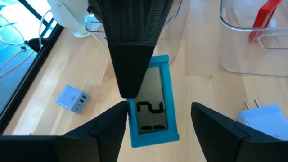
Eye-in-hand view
- In a straight line, how far is the grey display near (x=153, y=106) from the fingertips? Report lengths in mm. Tell me briefly.
- I estimate 8 mm.
